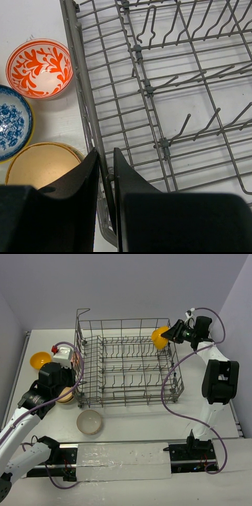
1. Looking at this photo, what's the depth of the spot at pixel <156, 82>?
40.6cm
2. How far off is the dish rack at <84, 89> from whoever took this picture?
14.3cm
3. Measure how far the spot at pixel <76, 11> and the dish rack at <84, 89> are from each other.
34.8cm
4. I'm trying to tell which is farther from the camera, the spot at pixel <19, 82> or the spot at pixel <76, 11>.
the spot at pixel <76, 11>
